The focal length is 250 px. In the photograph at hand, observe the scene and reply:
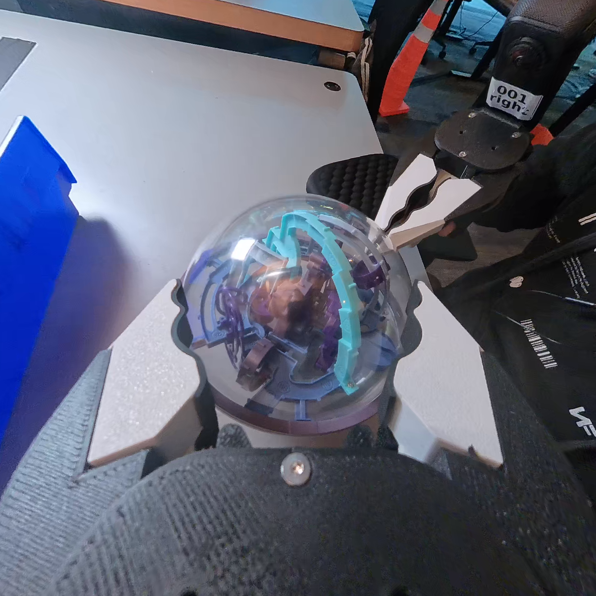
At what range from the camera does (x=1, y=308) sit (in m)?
0.18

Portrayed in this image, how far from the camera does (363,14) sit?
2605 millimetres

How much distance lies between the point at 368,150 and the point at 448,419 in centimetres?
47.4

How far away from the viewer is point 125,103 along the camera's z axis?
377mm

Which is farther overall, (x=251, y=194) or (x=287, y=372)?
(x=251, y=194)

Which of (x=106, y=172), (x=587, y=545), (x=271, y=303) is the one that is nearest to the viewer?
(x=587, y=545)

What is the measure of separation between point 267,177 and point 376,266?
28.5cm

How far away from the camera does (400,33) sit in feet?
2.50

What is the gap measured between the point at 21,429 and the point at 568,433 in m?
0.42

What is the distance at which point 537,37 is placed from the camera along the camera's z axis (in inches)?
5.78

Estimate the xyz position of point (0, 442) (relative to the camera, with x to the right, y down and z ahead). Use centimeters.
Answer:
(-21.7, 10.6, 18.3)

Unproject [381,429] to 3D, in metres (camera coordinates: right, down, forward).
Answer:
(0.072, 0.114, 0.217)

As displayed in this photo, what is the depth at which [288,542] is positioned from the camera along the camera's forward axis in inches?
1.62

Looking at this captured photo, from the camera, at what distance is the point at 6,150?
0.18m

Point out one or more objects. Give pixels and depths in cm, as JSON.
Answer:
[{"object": "white table", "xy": [180, 155], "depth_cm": 34.9}, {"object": "maze ball", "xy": [291, 309], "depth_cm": 12.3}, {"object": "orange cone", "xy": [406, 64], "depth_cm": 173.2}, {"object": "teal track", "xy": [341, 290], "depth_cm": 11.8}]

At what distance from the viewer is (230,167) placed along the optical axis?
1.166 ft

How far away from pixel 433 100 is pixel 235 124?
2714 millimetres

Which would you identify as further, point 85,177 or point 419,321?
point 85,177
